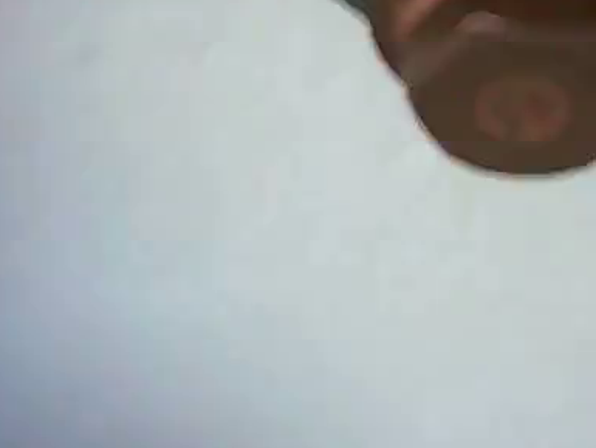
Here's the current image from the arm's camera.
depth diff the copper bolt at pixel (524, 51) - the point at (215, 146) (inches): -9.1
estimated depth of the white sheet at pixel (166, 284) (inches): 11.4
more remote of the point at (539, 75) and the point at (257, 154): point at (257, 154)
